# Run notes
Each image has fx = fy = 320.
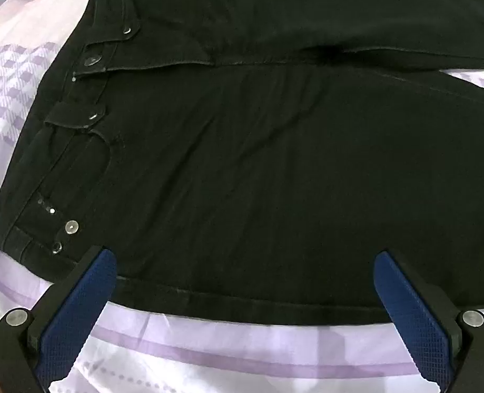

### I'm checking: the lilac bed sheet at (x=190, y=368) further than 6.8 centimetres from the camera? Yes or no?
Yes

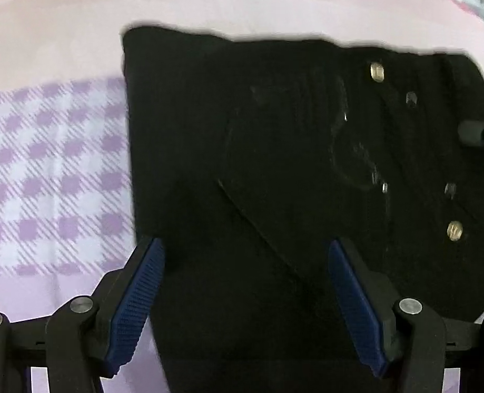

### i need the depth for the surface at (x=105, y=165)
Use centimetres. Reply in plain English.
18 centimetres or so.

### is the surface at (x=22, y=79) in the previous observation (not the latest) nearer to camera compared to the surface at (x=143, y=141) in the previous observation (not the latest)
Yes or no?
No

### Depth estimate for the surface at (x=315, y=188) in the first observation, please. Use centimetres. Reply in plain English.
Approximately 21 centimetres.

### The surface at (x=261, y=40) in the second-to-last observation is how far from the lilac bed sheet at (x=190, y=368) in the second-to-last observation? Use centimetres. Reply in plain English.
About 25 centimetres.

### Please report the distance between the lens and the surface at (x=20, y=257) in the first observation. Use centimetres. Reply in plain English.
It's about 19 centimetres away.

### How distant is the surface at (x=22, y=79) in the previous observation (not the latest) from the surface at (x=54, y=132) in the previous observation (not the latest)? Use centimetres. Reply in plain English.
Best guess: 11 centimetres.

